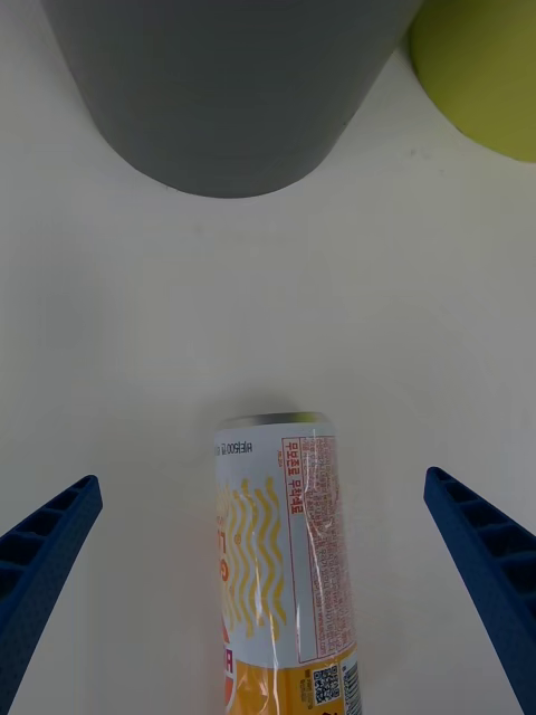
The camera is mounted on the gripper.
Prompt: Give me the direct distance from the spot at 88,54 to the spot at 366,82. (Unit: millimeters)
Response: 118 millimeters

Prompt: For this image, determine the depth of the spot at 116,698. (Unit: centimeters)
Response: 17.9 centimeters

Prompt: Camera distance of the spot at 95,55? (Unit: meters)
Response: 0.169 meters

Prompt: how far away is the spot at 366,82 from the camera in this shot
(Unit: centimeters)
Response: 19.7 centimeters

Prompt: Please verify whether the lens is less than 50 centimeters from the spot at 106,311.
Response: yes

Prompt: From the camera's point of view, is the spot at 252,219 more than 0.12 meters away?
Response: yes

